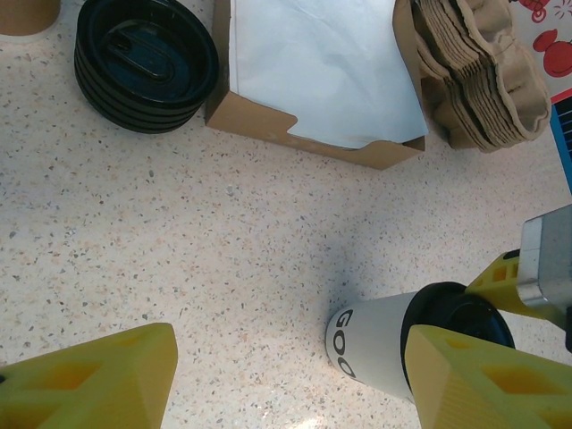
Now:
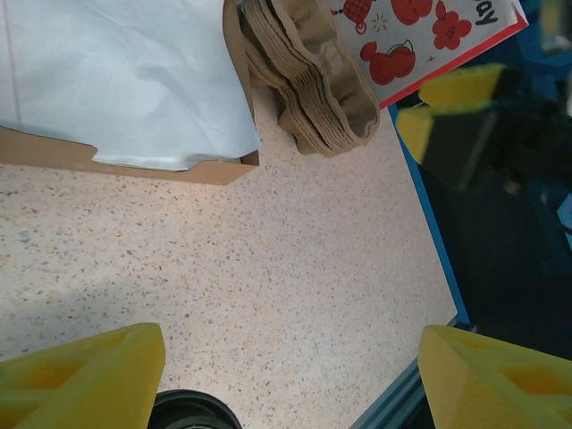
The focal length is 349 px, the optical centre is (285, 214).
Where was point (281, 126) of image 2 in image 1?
[435, 119]
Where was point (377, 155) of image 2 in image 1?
[530, 158]
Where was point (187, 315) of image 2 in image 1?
[344, 284]
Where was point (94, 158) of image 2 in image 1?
[289, 129]
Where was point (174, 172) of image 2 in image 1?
[347, 150]
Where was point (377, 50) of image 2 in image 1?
[557, 39]
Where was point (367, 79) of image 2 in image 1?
[540, 70]
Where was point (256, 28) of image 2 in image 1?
[430, 18]
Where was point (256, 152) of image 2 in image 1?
[421, 138]
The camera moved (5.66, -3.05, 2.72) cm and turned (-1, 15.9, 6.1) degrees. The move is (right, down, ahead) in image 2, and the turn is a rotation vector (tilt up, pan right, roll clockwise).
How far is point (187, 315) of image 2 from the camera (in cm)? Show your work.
Same point in image 1: (344, 284)
Lens distortion: small
Without the rotation = (344, 284) rotated by (1, -15.9, -6.1) degrees = (253, 276)
Disparity in x = 253 − 187 = 66 px
Pixels from centre = 253 − 285 = -32 px
Depth = (focal length × move right − pixels from centre × move ahead) / disparity = (349 × 5.66 − (-32) × 2.72) / 66 = (1975.34 − (-87.04)) / 66 = 2062.38 / 66 = 31.2 cm
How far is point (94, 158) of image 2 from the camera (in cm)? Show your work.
Same point in image 1: (289, 129)
Lens distortion: small
Without the rotation = (289, 129) rotated by (1, -15.9, -6.1) degrees = (180, 124)
Disparity in x = 180 − 94 = 86 px
Pixels from centre = 180 − 285 = -105 px
Depth = (focal length × move right − pixels from centre × move ahead) / disparity = (349 × 5.66 − (-105) × 2.72) / 86 = (1975.34 − (-285.6)) / 86 = 2260.94 / 86 = 26.3 cm
